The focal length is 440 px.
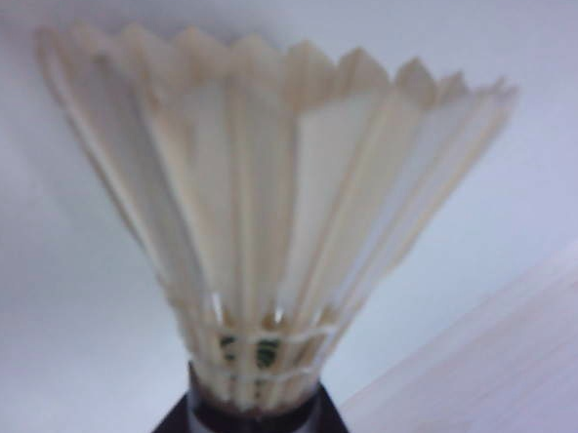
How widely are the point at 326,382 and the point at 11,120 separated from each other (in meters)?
0.12

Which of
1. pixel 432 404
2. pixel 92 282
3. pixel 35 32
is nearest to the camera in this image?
pixel 35 32

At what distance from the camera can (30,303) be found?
0.433ft

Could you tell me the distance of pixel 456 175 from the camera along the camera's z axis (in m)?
0.12

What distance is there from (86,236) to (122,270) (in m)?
0.01

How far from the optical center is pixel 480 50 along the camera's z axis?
4.48 inches

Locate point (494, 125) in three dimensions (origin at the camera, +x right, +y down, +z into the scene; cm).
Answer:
(5.6, -2.5, 12.0)

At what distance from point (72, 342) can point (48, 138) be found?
62 millimetres

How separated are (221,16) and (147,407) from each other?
120 mm

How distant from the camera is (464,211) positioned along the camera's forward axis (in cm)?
12.8

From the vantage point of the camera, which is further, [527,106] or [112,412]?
[112,412]

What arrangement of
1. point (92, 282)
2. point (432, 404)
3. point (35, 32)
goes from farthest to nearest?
point (432, 404), point (92, 282), point (35, 32)

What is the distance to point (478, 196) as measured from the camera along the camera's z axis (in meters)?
0.13

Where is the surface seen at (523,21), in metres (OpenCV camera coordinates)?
(0.060, -0.050, 0.112)

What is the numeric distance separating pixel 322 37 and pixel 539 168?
7.1 cm

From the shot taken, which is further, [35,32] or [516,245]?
[516,245]

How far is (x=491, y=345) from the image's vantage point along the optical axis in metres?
0.14

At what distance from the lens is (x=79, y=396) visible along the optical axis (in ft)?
0.47

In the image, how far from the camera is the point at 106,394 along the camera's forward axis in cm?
14.3

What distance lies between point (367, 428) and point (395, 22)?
129 millimetres

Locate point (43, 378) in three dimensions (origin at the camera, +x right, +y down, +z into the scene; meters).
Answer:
(-0.076, 0.051, 0.140)

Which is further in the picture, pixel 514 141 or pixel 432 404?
pixel 432 404

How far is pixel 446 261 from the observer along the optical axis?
0.13 meters
